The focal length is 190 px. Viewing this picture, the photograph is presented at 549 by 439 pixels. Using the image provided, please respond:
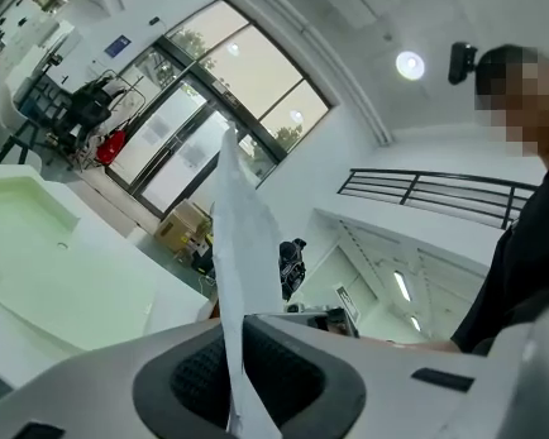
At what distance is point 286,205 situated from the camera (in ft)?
12.79

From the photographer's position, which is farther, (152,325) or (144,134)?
(144,134)

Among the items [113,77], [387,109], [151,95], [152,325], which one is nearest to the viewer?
[152,325]

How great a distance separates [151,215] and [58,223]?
121.45 inches

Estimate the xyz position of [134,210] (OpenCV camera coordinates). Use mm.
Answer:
(-2176, -158, 2512)

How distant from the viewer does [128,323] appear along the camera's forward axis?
30.8cm

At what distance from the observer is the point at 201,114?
309.1 cm

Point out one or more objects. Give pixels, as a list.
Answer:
- sheet [240, 282]
- folder [43, 258]

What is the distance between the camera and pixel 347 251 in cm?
483.5

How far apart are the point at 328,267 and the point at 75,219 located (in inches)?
194.61

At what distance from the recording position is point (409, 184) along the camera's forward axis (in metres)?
2.98

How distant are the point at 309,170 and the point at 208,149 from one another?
6.756 feet

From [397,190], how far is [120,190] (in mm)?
4732

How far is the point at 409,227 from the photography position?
94.91 inches

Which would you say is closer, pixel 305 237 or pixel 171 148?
pixel 171 148

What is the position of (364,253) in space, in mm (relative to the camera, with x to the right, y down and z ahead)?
(2341, 855, 4812)

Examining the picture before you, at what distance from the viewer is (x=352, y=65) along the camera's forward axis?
3.28 m

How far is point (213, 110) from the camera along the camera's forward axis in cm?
315.6
